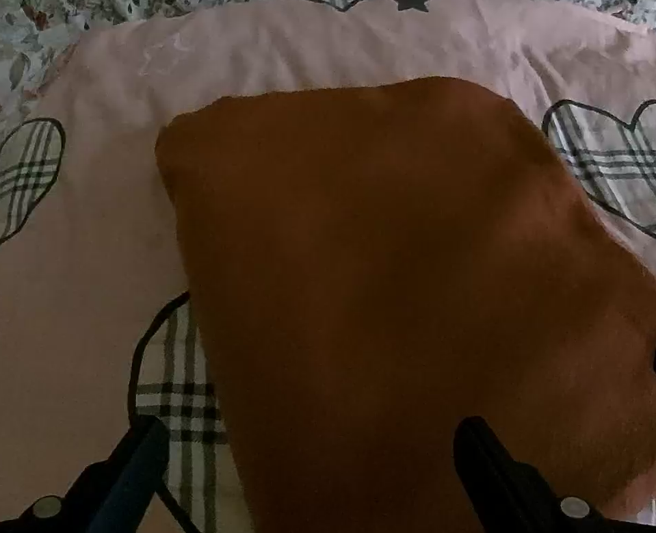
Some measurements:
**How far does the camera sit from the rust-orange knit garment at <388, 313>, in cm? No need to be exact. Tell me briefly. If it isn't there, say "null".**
About 19 cm.

